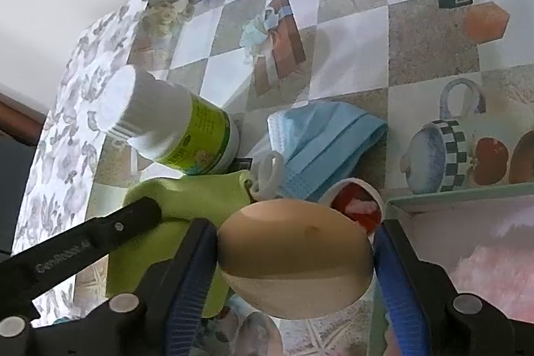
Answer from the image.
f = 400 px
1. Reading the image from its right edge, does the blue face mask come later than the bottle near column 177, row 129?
no
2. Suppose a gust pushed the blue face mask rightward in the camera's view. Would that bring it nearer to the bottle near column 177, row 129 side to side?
no
